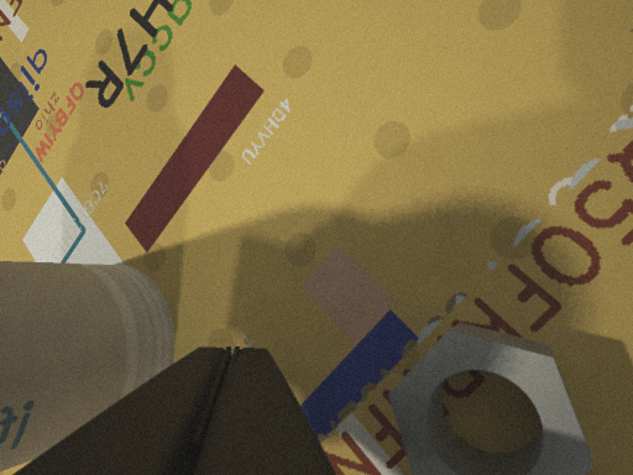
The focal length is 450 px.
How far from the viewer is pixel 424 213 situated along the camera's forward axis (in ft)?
0.29

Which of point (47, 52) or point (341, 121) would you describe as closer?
point (341, 121)

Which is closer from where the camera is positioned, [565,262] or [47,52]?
[565,262]

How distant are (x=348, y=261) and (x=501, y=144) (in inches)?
1.46

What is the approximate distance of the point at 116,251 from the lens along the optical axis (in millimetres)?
124

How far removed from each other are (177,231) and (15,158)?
75mm

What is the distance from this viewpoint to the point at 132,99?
126 millimetres

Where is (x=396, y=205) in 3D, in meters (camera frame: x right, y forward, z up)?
(0.016, 0.090, 0.006)

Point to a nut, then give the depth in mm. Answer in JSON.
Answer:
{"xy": [511, 361], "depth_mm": 67}

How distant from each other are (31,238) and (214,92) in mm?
78

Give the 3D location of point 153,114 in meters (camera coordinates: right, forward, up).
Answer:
(-0.044, 0.122, 0.033)

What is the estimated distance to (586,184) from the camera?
0.08 m

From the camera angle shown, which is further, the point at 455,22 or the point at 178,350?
the point at 178,350

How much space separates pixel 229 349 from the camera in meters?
0.09

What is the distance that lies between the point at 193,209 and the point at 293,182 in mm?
29

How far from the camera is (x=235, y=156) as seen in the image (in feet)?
0.36

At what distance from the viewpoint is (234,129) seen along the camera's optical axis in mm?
109

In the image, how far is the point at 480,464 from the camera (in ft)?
0.24
